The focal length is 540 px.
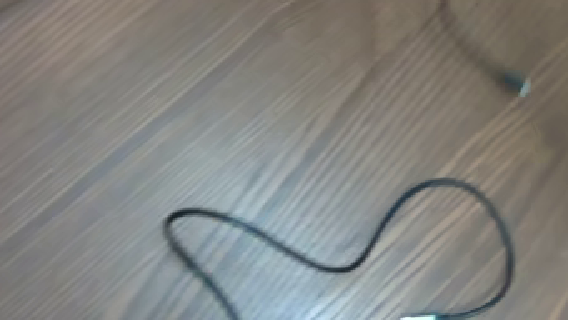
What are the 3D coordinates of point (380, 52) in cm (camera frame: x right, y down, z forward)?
(9.7, -10.6, 53.7)

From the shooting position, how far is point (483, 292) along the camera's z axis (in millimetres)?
460

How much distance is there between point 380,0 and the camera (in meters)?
0.56

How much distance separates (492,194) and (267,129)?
0.22 metres

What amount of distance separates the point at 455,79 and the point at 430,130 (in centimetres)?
6.5

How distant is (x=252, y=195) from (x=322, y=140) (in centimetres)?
8.2

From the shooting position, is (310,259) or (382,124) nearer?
(310,259)

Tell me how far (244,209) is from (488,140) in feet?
0.80

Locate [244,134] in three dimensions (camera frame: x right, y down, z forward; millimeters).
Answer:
(-33, -22, 499)

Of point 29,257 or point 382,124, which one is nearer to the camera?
point 29,257

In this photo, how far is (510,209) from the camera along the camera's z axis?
1.602ft

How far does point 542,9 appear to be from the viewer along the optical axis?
57.0 cm

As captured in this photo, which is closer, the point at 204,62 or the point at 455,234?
the point at 455,234

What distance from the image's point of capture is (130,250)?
459 millimetres

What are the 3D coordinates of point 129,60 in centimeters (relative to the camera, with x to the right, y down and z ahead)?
(-13.4, -8.7, 51.7)

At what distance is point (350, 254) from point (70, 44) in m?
0.31

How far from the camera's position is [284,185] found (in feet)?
1.59

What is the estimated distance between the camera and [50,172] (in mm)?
478

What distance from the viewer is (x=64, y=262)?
45.3 centimetres

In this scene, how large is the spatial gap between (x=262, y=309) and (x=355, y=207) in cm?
11.9

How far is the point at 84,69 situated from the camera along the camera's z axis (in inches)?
20.15
